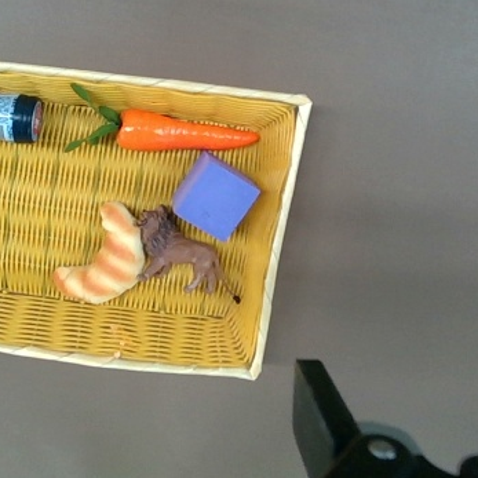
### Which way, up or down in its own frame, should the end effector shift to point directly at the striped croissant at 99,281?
It's down.

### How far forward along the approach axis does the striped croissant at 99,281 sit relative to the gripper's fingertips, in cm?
Around 38.7 centimeters forward.

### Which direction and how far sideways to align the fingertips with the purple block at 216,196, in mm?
Should be 51 millimeters right.

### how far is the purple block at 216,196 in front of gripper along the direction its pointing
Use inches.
Around 13.8 inches to go.

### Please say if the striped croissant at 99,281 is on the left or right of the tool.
Pretty sure it's left.

